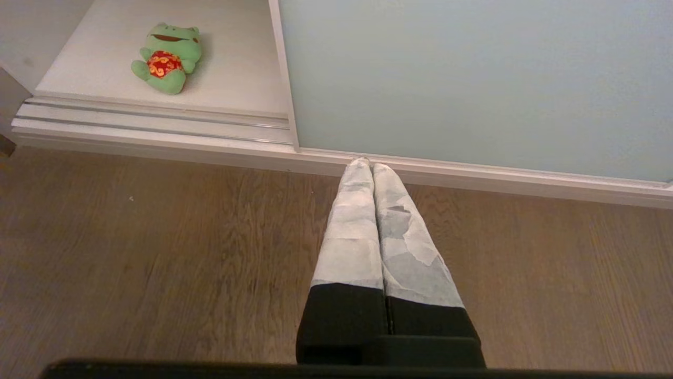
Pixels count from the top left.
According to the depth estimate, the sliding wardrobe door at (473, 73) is 0.50 m from the camera.
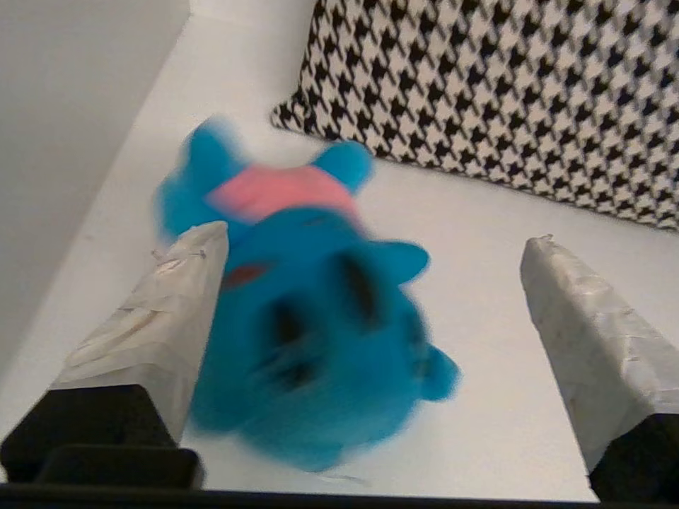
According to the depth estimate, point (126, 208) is 0.30 m from the camera.
